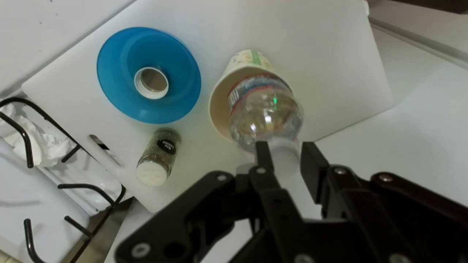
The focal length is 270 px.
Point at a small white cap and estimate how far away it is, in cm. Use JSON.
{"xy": [157, 95], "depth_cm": 36.2}
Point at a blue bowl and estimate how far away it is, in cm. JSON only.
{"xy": [111, 78], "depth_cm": 32.9}
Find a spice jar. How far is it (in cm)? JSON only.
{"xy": [161, 145], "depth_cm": 36.1}
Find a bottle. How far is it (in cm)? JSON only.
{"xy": [266, 114], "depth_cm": 20.3}
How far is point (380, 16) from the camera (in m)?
0.640
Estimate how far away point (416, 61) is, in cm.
42.7
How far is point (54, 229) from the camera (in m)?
0.449
